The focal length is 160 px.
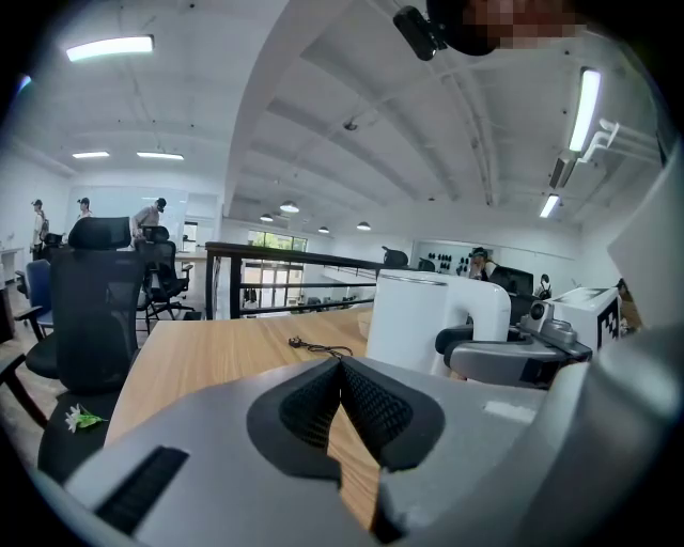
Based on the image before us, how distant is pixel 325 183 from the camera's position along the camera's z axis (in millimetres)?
4732

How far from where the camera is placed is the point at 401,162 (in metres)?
3.38

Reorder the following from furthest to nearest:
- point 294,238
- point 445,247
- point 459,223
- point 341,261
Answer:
point 294,238 > point 445,247 > point 459,223 > point 341,261

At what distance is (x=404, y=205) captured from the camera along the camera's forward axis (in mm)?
5417

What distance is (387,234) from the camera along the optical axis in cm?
585.6

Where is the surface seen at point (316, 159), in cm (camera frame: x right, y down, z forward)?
(-62.8, -296.9, 362.1)

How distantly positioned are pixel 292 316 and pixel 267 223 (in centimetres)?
640.8

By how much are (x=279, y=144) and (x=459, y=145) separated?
3.84 meters

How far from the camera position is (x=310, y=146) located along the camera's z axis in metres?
3.08

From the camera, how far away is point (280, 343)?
431 millimetres

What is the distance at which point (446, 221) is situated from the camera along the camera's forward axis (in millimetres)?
4601

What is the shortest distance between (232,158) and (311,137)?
2.02 meters

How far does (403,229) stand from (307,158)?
391.9 cm

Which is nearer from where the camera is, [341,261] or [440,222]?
[341,261]

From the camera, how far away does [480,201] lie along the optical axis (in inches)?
147.76

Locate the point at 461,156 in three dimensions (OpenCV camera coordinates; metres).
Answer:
(2.503, -2.460, 2.431)

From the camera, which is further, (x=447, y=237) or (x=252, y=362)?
(x=447, y=237)

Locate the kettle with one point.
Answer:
(422, 315)
